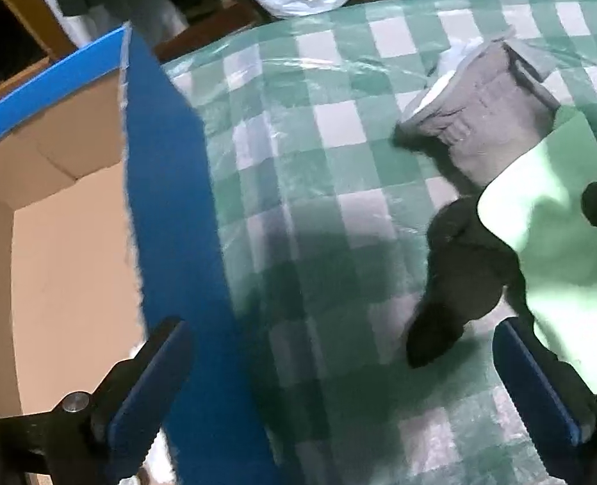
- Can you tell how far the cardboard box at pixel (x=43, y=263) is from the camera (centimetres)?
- 28.5 centimeters
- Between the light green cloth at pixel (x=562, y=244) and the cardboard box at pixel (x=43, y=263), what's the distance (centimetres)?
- 37.6 centimeters
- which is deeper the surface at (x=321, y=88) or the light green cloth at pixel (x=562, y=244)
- The surface at (x=321, y=88)
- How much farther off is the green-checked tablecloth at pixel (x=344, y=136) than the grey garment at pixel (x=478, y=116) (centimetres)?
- 7.1 centimeters
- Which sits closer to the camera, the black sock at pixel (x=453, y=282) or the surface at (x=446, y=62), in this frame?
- The black sock at pixel (x=453, y=282)
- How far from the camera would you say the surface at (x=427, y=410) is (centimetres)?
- 20.0 centimeters
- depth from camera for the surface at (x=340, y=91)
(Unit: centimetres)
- 26.5 centimeters
